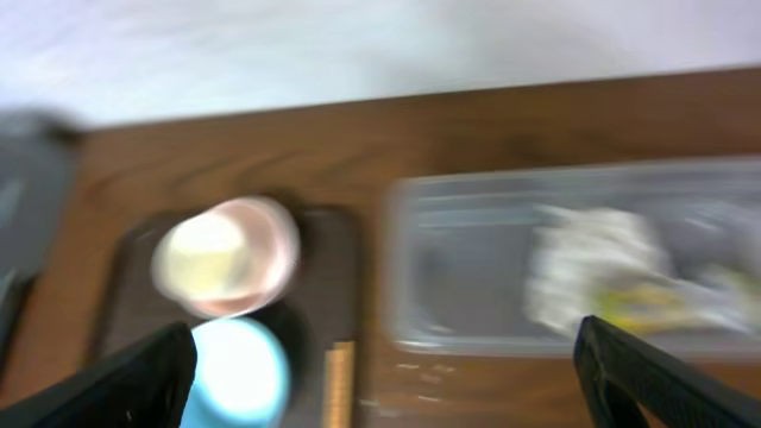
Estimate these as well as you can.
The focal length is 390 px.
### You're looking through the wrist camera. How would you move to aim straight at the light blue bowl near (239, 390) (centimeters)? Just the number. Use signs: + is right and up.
[-13.5, -24.2]

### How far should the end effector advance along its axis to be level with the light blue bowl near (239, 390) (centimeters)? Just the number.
19.5

